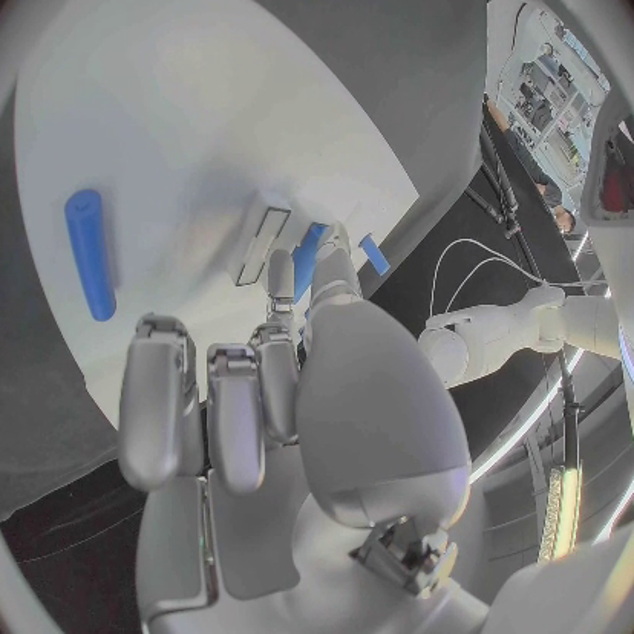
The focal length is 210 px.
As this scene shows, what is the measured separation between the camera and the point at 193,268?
11.4 centimetres

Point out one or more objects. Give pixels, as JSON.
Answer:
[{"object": "blue cylinder", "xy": [89, 253]}]

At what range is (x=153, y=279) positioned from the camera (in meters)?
0.096

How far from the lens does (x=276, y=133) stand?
0.284 ft

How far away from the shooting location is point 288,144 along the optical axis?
0.096 meters

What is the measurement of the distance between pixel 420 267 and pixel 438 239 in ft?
0.340

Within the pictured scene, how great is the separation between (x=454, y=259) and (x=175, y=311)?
754mm

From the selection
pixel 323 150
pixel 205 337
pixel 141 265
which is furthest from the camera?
pixel 205 337

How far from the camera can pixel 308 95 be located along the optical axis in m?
0.079

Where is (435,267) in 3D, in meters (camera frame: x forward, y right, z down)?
(0.642, 0.412, -0.139)

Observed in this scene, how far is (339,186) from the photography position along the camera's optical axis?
0.150 meters

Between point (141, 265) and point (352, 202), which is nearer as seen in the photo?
point (141, 265)

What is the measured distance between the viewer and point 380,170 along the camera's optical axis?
168 mm

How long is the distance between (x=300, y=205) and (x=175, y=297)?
0.331ft

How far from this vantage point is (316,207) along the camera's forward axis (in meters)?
0.152

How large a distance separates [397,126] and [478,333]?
0.312 meters

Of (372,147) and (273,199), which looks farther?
(372,147)

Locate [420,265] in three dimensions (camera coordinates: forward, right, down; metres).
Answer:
(0.676, 0.368, -0.147)
